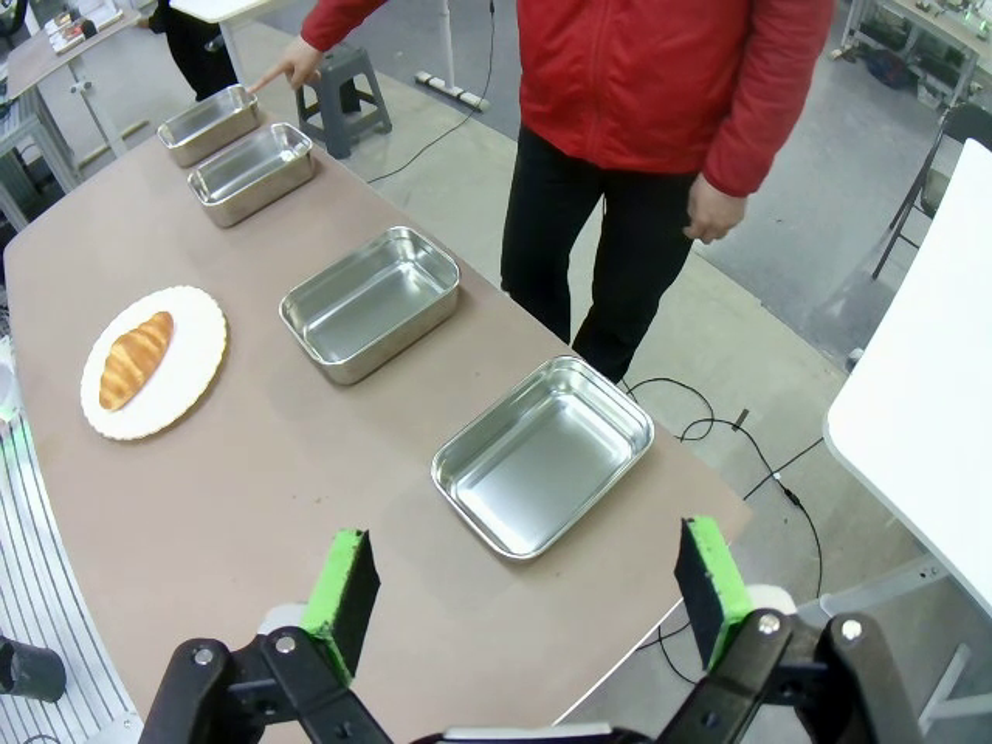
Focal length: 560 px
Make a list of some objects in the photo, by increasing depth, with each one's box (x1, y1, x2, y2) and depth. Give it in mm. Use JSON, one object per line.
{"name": "white table", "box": [6, 141, 749, 742], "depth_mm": 512}
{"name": "rectangular metal tray", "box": [431, 356, 654, 560], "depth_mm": 536}
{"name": "white table", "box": [822, 141, 992, 730], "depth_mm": 553}
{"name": "croissant bread", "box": [99, 312, 174, 411], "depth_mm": 578}
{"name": "white plate", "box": [81, 287, 226, 440], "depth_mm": 608}
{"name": "rectangular metal tray", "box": [279, 226, 460, 384], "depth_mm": 639}
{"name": "rectangular metal tray", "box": [188, 122, 313, 226], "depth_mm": 808}
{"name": "rectangular metal tray", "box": [158, 85, 260, 167], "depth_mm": 815}
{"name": "gray plastic stool", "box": [296, 43, 392, 158], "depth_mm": 2144}

